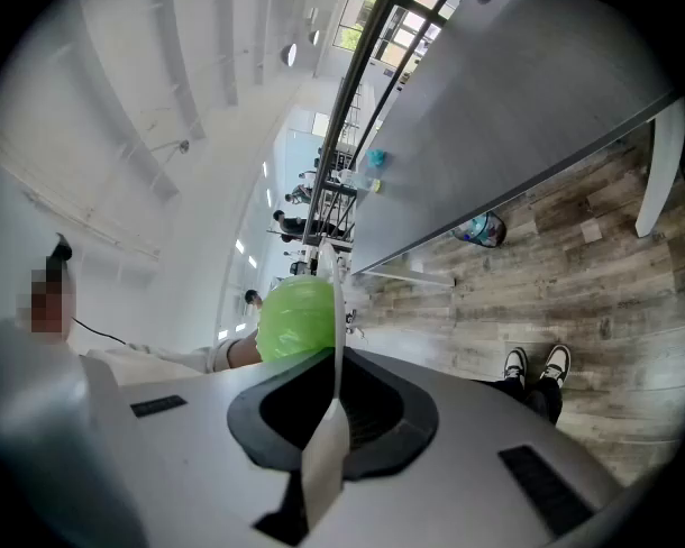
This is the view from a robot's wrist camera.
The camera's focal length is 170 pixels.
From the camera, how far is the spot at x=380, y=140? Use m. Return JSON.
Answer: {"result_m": 0.780}
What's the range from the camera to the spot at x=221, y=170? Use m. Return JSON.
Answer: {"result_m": 2.753}
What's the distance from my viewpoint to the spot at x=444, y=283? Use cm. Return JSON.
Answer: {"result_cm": 105.0}
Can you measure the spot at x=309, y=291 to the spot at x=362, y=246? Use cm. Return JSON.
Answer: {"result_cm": 74.9}
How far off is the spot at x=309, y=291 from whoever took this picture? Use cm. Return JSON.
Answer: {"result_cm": 11.4}
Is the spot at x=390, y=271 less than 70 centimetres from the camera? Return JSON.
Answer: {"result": false}
